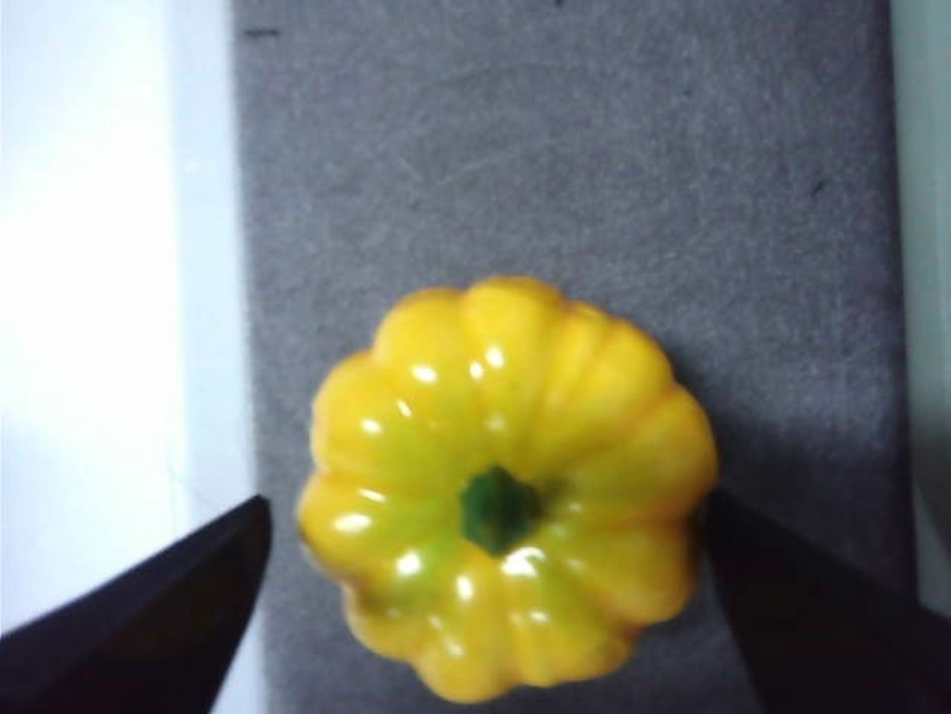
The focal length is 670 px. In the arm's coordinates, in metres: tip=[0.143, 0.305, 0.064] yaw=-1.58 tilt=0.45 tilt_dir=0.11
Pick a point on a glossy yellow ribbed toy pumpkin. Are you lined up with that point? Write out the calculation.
Glossy yellow ribbed toy pumpkin: at (505, 490)
Spot straight below the gripper: (492, 516)
Gap right in the picture ≈ 0.003 m
Gap up in the picture ≈ 0.007 m
Picture right, in the arm's axes = (cos(yaw), sin(yaw)) = (cos(-1.58), sin(-1.58)) = (-0.009, -1.000)
Picture up, in the arm's axes = (-sin(yaw), cos(yaw)) = (1.000, -0.009)
Move = gap right × picture right + gap up × picture up = 0.003 × (-0.009, -1.000) + 0.007 × (1.000, -0.009) = (0.007, -0.003) m
Goal = tip + move = (0.143, 0.305) + (0.007, -0.003) = (0.150, 0.302) m
Length of the move = √(0.007² + (-0.003)²) = 0.008 m
Lined up (within 0.02 m)? 0.008 < 0.02, so yes
